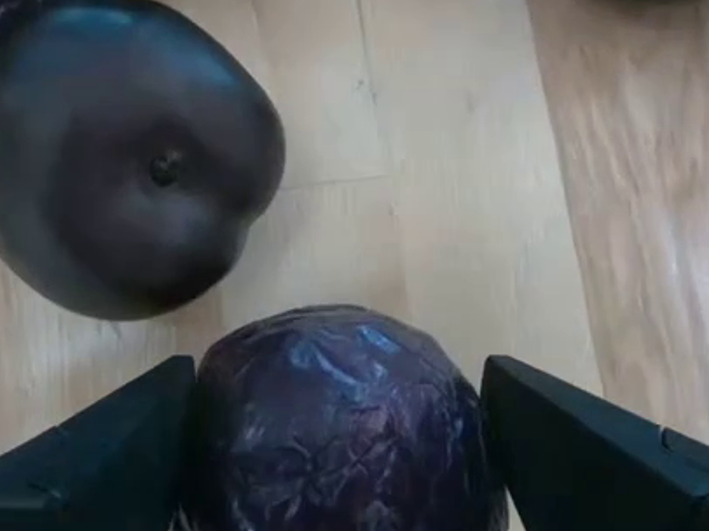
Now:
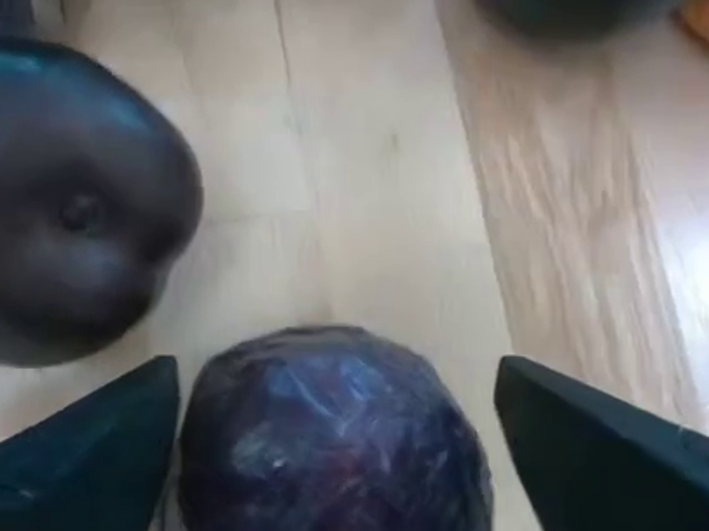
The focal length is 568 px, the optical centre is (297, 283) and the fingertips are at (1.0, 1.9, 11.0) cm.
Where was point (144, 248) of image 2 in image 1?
[228, 205]
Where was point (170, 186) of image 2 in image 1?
[256, 141]
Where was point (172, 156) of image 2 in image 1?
[257, 111]
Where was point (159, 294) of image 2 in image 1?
[239, 252]
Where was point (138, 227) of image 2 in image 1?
[224, 183]
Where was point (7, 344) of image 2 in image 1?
[92, 299]
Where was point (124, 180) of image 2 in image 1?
[213, 135]
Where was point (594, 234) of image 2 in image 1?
[681, 205]
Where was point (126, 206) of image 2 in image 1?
[214, 162]
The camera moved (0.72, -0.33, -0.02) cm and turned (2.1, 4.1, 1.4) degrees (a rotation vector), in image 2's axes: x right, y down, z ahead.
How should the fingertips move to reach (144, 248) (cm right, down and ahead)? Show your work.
In image 1: (228, 205)
Lens distortion: small
With the camera's turn undone = (228, 205) rotated by (-2.1, -4.1, -1.4) degrees = (185, 228)
Shift in x = 185 − 144 = 41 px
Pixels from centre = 185 − 297 = -112 px
Depth = (focal length × move right − pixels from centre × move ahead) ÷ shift = (568 × 0.72 − (-112) × (-0.02)) ÷ 41 = (408.96 − 2.24) ÷ 41 = 406.72 ÷ 41 = 9.9 cm
Right of the camera = (x − centre x) × depth ÷ focal length = (144 − 297) × 9.9 ÷ 568 = -2.7 cm
Down from the camera = (y − centre y) × depth ÷ focal length = (248 − 283) × 9.9 ÷ 568 = -0.6 cm
From the fingertips = (right, down, depth) − fingertips = (-2.7, -0.6, 9.9) − (1.0, 1.9, 11.0) = (-3.7, -2.5, -1.1) cm
Between the fingers? no
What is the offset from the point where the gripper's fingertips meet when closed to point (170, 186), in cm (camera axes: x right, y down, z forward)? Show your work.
In image 1: (256, 141)
Lens distortion: small
With the camera's turn undone = (256, 141) rotated by (-2.1, -4.1, -1.4) degrees = (212, 163)
Shift in x = 212 − 170 = 42 px
Pixels from centre = 212 − 297 = -85 px
Depth = (focal length × move right − pixels from centre × move ahead) ÷ shift = (568 × 0.72 − (-85) × (-0.02)) ÷ 42 = (408.96 − 1.7) ÷ 42 = 407.26 ÷ 42 = 9.7 cm
Right of the camera = (x − centre x) × depth ÷ focal length = (170 − 297) × 9.7 ÷ 568 = -2.2 cm
Down from the camera = (y − centre y) × depth ÷ focal length = (186 − 283) × 9.7 ÷ 568 = -1.7 cm
From the fingertips = (right, down, depth) − fingertips = (-2.2, -1.7, 9.7) − (1.0, 1.9, 11.0) = (-3.2, -3.6, -1.3) cm
Between the fingers? no
